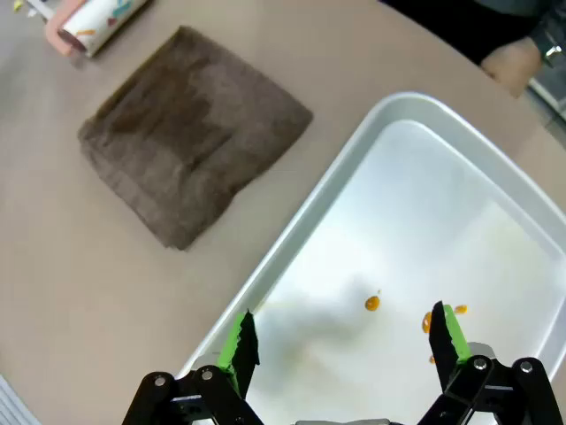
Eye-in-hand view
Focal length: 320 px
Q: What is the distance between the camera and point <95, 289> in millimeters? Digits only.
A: 244
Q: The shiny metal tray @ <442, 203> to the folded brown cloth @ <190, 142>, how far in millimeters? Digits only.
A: 215
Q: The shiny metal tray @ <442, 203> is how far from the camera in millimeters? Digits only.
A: 249
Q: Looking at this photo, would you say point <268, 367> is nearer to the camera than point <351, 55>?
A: Yes
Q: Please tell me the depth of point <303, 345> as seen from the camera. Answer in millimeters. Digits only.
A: 234
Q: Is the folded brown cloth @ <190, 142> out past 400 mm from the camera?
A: No
